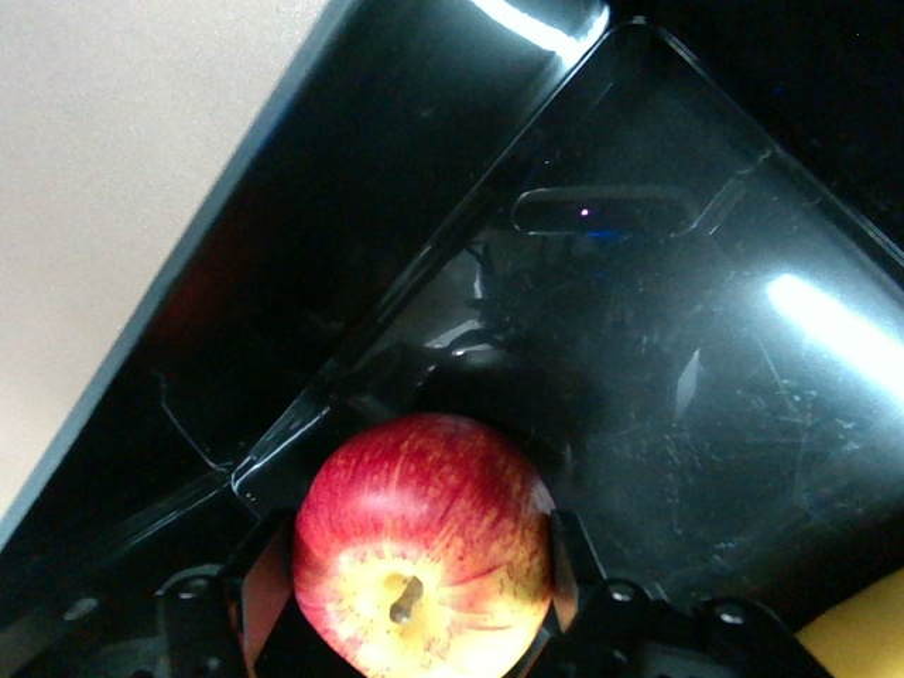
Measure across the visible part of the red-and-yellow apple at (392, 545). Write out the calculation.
True size ≈ 6.5 cm
Edges: (294, 545), (550, 545)
Size in pixels = 550 − 294 = 256 px
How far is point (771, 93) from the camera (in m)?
0.136
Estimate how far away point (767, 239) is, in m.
0.152
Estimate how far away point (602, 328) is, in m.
0.169
